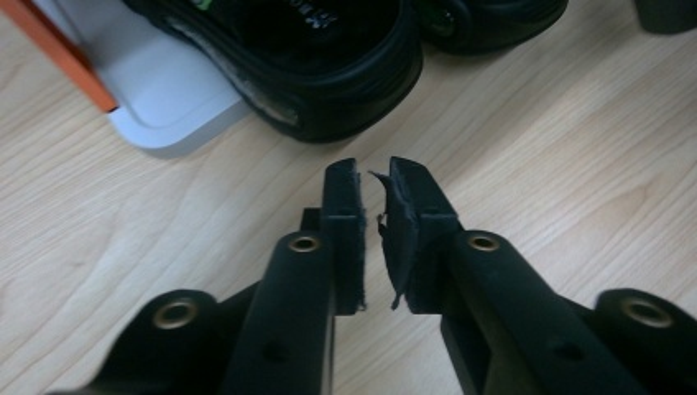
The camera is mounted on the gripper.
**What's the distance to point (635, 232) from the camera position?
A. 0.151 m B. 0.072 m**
A. 0.151 m

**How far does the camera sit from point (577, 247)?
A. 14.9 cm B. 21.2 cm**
A. 14.9 cm

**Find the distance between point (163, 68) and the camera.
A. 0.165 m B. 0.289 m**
A. 0.165 m

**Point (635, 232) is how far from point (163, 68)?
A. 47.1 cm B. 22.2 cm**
B. 22.2 cm

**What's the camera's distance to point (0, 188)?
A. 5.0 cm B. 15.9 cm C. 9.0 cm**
B. 15.9 cm

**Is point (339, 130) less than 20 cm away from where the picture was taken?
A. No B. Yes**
B. Yes

